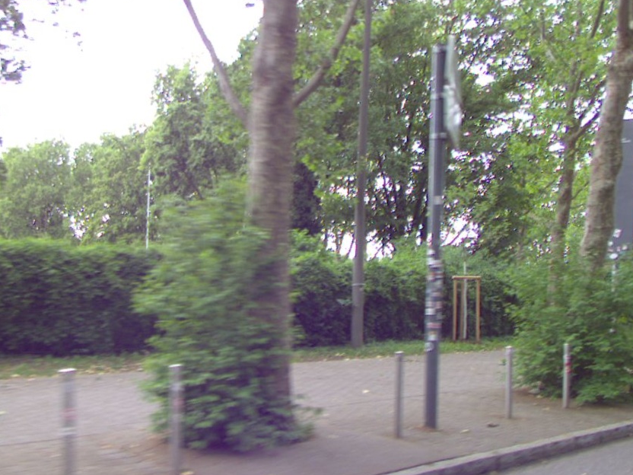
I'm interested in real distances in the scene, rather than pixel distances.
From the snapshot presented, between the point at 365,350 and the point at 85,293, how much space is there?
7419 millimetres

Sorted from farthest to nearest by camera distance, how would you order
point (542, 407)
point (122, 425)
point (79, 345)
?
1. point (79, 345)
2. point (542, 407)
3. point (122, 425)

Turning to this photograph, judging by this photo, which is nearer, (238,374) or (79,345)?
(238,374)

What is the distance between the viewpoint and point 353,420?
915cm

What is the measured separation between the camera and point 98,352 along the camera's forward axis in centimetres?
1469

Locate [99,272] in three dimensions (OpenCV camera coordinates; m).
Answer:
(-4.42, 0.67, 14.96)

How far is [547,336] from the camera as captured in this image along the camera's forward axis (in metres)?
12.9

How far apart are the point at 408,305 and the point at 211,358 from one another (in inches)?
661

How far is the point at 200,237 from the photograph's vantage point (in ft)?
22.2

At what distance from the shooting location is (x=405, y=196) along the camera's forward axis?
38167 mm

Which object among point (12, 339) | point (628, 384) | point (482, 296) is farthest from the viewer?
point (482, 296)

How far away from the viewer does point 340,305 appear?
20.5 m

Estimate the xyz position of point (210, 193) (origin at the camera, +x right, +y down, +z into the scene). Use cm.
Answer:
(-108, -43, 765)

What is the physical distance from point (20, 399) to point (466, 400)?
6302 millimetres

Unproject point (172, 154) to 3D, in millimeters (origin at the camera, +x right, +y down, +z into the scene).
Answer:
(-7170, -4006, 37406)

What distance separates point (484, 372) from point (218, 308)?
9452 mm

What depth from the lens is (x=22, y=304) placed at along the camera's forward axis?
13723 mm

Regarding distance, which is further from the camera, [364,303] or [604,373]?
[364,303]

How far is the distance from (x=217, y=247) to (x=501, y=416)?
15.1 ft

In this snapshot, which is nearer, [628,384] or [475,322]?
[628,384]

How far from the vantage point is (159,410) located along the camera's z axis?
6.62 m

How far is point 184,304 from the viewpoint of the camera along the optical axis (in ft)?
24.5

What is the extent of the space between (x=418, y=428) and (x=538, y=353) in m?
4.37
